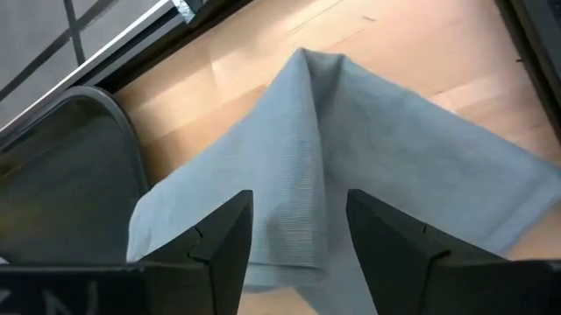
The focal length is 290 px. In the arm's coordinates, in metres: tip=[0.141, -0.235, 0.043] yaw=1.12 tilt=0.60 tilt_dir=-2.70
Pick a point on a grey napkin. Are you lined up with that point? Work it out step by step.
Grey napkin: pixel (339, 132)
Going straight down, the gripper lands at: (314, 201)
Gap right in the image ≈ 0.001 m
Gap up in the image ≈ 0.030 m
Image right, in the arm's axes = (cos(yaw), sin(yaw)) = (cos(1.12), sin(1.12)) = (0.436, 0.900)
Image up, in the arm's axes = (-sin(yaw), cos(yaw)) = (-0.900, 0.436)
Move = gap right * image right + gap up * image up = 0.001 * (0.436, 0.900) + 0.030 * (-0.900, 0.436) = (-0.027, 0.014) m
Goal = tip + move = (0.141, -0.235) + (-0.027, 0.014) = (0.114, -0.221) m
Length of the move = sqrt((-0.027)^2 + 0.014^2) = 0.030 m
Lined up (within 0.02 m)? 0.030 >= 0.02, so no
